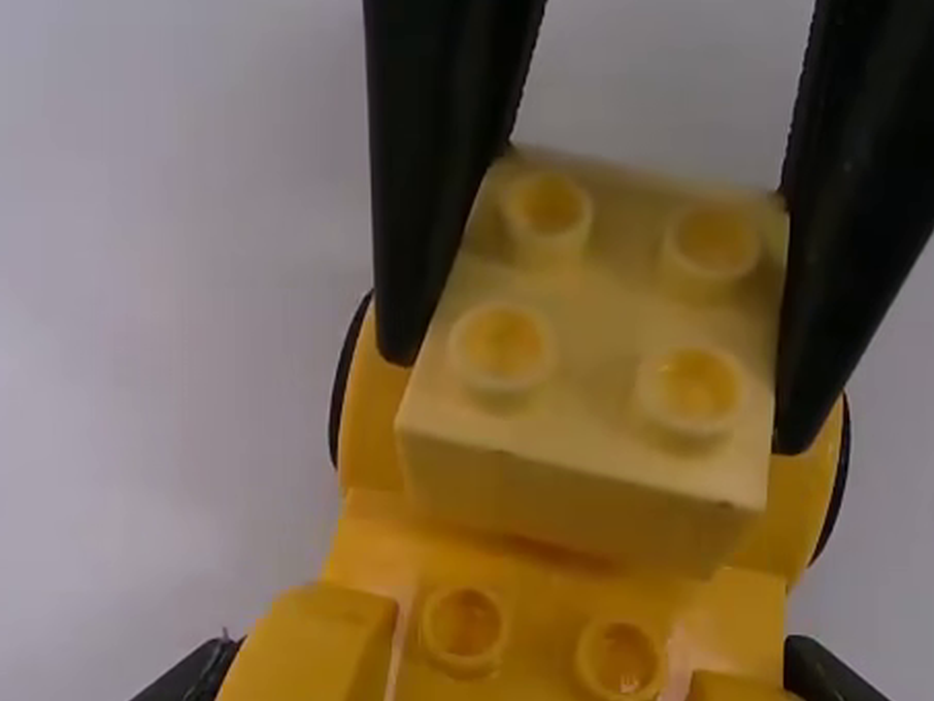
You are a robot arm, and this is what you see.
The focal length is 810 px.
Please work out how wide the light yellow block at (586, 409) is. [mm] 32 millimeters
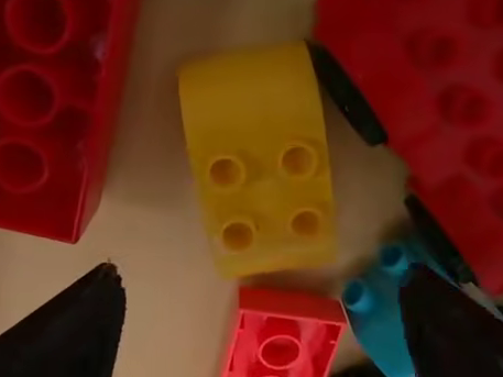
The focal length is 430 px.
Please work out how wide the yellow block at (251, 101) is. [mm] 32 millimeters
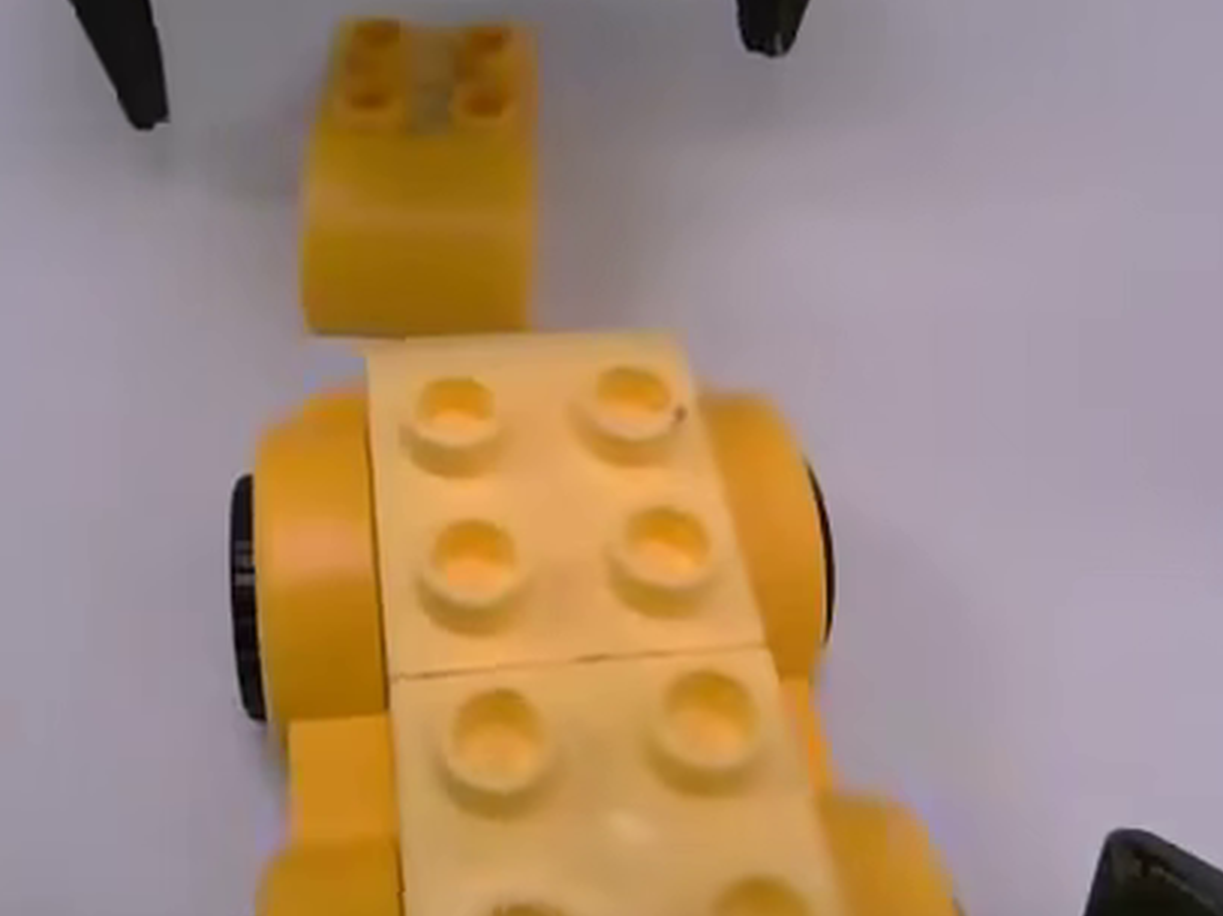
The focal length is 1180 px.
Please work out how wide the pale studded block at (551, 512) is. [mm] 31 millimeters
